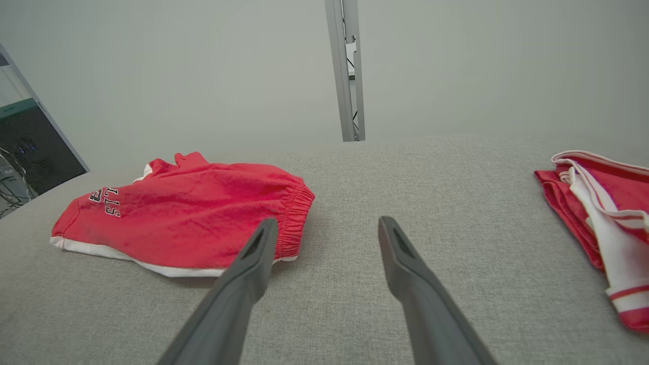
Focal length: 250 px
1. Find the distance between the point at column 578, row 151 and the camera. I need it in cm. Round it. Just the number.
24
2. Find the distance between the garment near column 188, row 212 and the camera. I need it in cm. Round it. Just the number.
23
3. Find the distance between the point at column 293, row 126 and the camera. I need it in cm. Round it. Just the number.
72
4. Find the distance between the point at column 361, row 108 and the camera. I need it in cm. Round it. Just the number.
68
5. Find the distance between the point at column 545, row 60 and the camera. I need it in cm. Round it. Just the number.
54
